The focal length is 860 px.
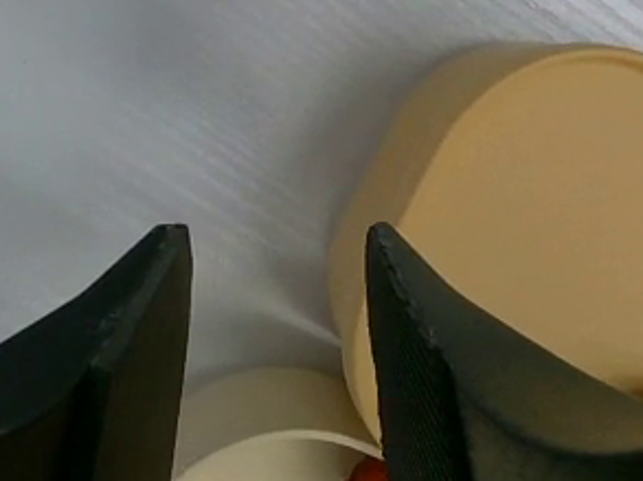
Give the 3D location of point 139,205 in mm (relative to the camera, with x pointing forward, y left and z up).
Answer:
(219, 47, 9)

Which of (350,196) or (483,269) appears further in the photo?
(350,196)

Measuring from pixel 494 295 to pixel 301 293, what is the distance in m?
0.063

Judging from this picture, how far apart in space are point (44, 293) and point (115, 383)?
144 mm

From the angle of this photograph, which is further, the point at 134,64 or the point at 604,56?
the point at 134,64

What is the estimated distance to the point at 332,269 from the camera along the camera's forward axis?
22.5cm

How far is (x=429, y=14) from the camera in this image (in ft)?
0.716

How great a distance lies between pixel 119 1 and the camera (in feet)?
0.665

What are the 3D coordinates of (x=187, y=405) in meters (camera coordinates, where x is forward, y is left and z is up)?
(0.231, 0.036, -0.043)

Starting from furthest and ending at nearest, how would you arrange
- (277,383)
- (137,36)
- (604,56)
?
(277,383) > (137,36) > (604,56)

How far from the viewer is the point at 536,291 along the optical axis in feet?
0.624

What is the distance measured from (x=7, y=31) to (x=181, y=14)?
1.67 inches

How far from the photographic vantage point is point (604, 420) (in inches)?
2.82

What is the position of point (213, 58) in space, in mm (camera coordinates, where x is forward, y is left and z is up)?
(211, 27, 46)

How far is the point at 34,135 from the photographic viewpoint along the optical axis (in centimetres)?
20.8

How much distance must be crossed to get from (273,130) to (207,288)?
4.5 centimetres

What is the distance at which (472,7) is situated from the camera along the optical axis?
0.722 ft

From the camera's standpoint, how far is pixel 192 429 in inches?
8.47

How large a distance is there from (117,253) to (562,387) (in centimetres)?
15.8

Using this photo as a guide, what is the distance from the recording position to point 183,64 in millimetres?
210

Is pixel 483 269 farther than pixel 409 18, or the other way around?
pixel 409 18

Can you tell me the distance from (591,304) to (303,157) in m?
0.078

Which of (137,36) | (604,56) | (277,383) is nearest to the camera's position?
(604,56)
